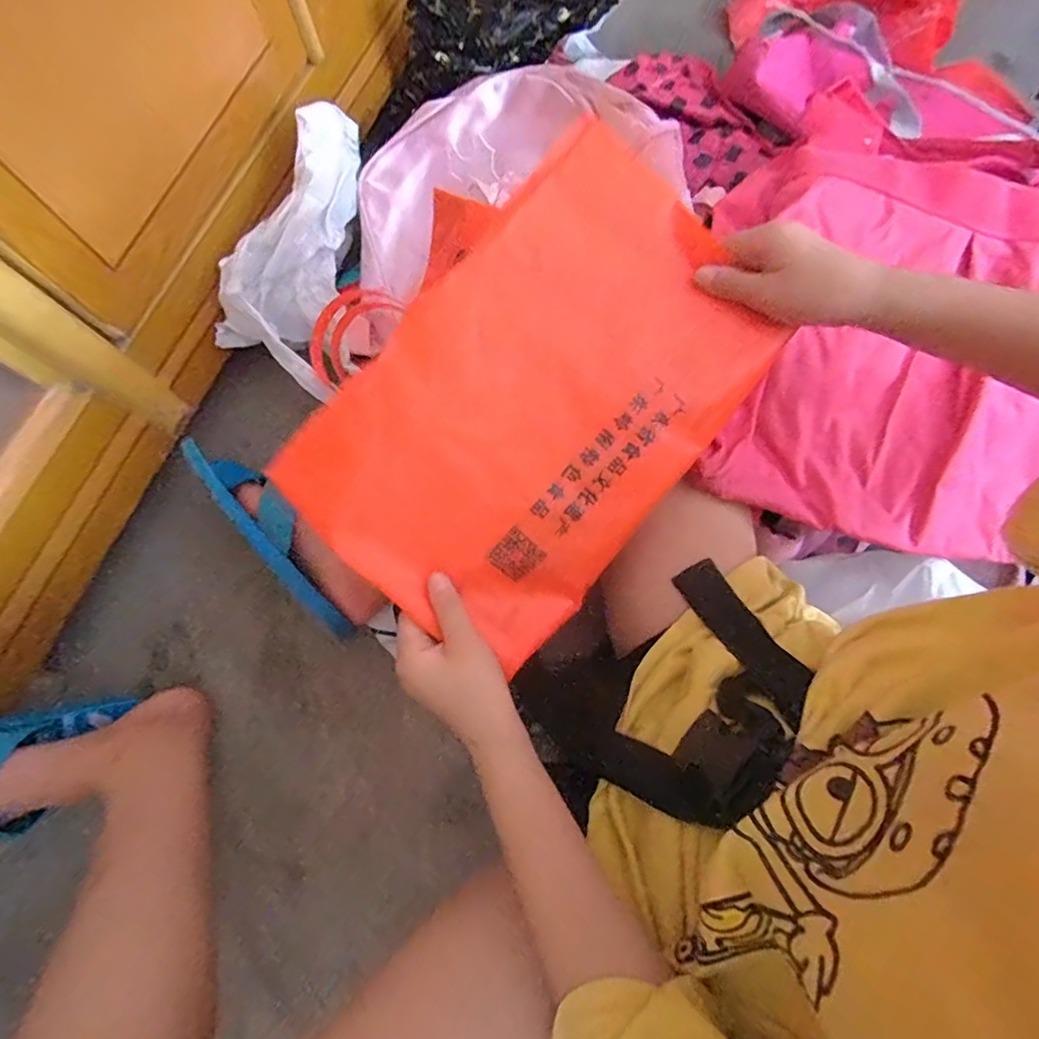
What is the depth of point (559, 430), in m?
0.33
